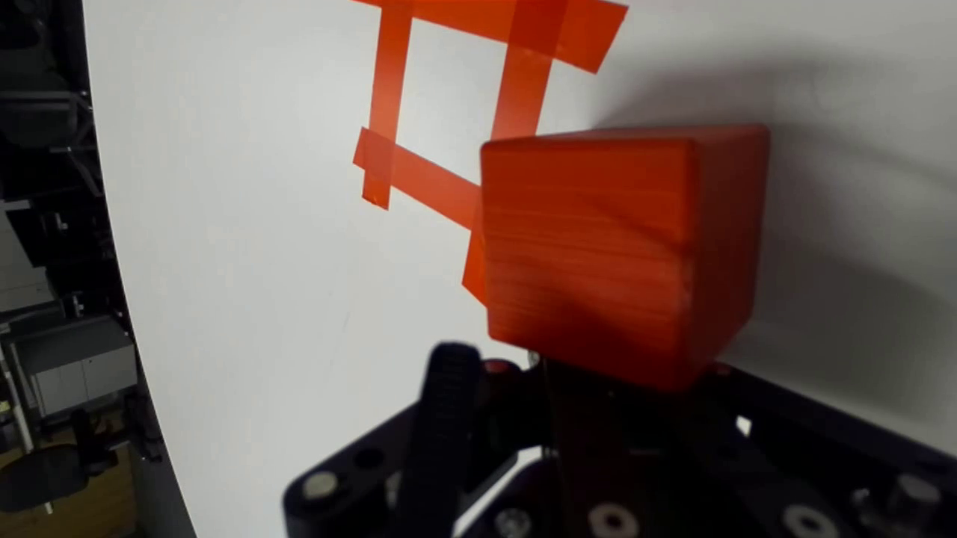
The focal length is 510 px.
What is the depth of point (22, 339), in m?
3.900
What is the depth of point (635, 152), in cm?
9.4
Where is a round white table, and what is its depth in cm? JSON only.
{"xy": [241, 300], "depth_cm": 36.6}
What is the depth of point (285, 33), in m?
0.248
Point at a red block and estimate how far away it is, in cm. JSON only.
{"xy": [623, 255], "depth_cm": 10.1}
